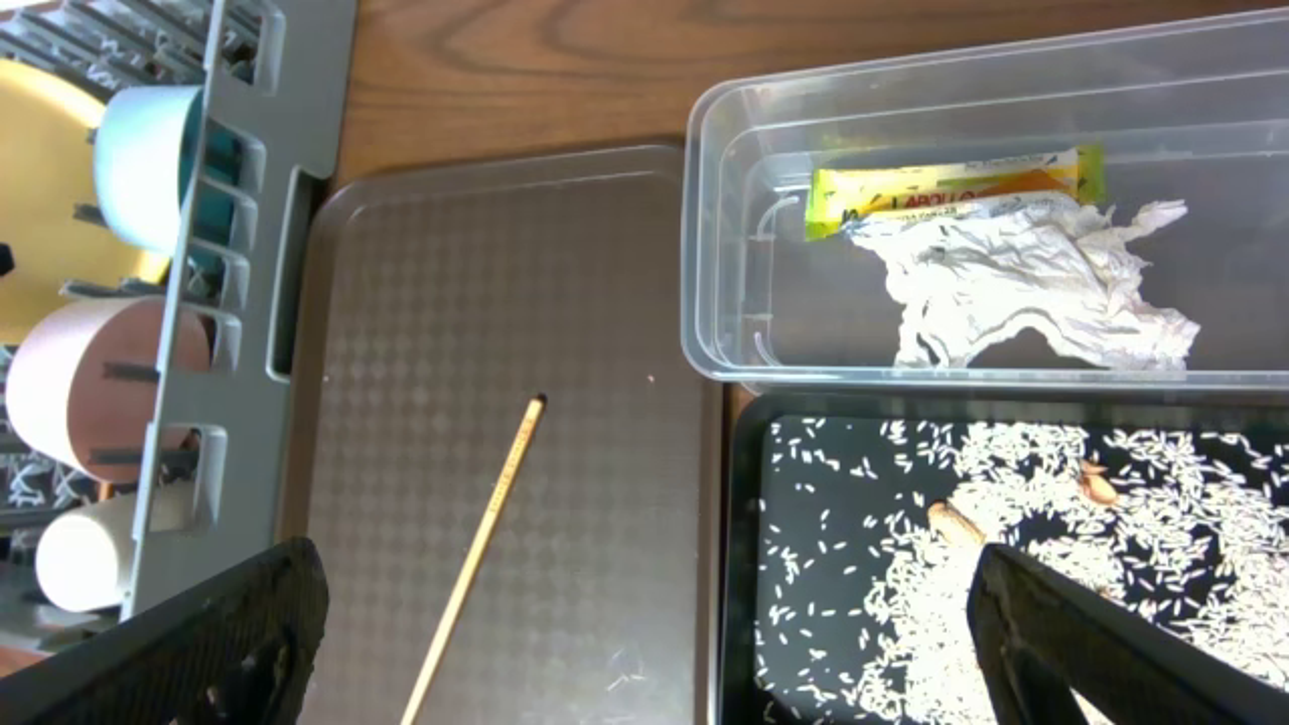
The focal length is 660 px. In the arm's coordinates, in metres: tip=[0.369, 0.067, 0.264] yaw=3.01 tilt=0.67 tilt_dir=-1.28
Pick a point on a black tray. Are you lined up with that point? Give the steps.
Black tray: at (750, 429)
Spot straight below the gripper: (799, 510)
Gap right in the image ~ -0.024 m
Gap up in the image ~ 0.043 m
Image right, in the arm's axes = (cos(yaw), sin(yaw)) = (cos(3.01), sin(3.01)) = (-0.991, 0.131)
Image up, in the arm's axes = (-sin(yaw), cos(yaw)) = (-0.131, -0.991)
Move = gap right * image right + gap up * image up = -0.024 * (-0.991, 0.131) + 0.043 * (-0.131, -0.991) = (0.018, -0.046) m
Target = tip + move = (0.369, 0.067) + (0.018, -0.046) = (0.387, 0.021) m
Length of the move = sqrt(0.018**2 + (-0.046)**2) = 0.049 m
Lined up (within 0.02 m)? 0.049 >= 0.02, so no
